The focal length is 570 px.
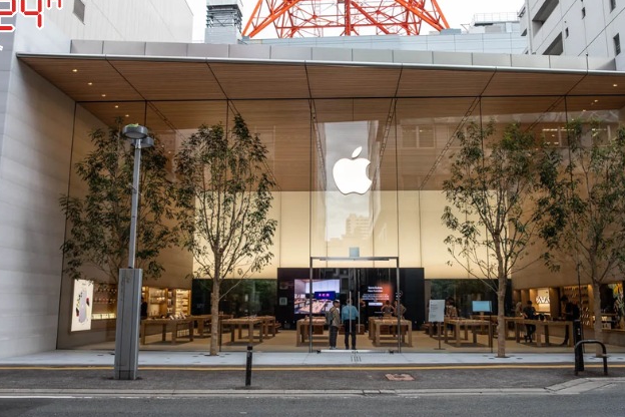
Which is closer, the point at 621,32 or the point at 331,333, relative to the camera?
the point at 331,333

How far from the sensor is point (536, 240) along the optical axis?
18.3m

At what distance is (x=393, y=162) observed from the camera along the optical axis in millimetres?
17641

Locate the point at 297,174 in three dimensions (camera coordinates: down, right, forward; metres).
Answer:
(-1.05, -0.45, 17.76)

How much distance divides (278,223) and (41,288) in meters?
6.94

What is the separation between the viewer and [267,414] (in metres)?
8.21

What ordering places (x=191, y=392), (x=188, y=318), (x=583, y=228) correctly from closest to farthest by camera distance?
(x=191, y=392), (x=583, y=228), (x=188, y=318)

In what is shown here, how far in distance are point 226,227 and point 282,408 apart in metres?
7.93

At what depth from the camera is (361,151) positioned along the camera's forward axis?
17.9 m

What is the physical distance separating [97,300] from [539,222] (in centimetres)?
1368

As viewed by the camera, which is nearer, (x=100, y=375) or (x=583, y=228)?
(x=100, y=375)

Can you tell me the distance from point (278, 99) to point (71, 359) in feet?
30.0

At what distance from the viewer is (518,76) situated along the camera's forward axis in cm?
1569

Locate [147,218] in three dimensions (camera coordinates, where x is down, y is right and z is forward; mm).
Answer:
(295, -5170, 18103)

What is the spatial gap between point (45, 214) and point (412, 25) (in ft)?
139

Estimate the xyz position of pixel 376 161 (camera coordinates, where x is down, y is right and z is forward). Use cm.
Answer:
(-145, 198, 1763)

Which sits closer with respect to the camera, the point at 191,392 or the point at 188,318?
the point at 191,392

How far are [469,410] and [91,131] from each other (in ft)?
47.9

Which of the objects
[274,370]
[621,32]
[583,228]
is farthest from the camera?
[621,32]

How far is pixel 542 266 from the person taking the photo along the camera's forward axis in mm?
19607

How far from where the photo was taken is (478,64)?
15221 millimetres

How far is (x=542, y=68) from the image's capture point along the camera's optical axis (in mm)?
15245

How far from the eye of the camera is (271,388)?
10195mm
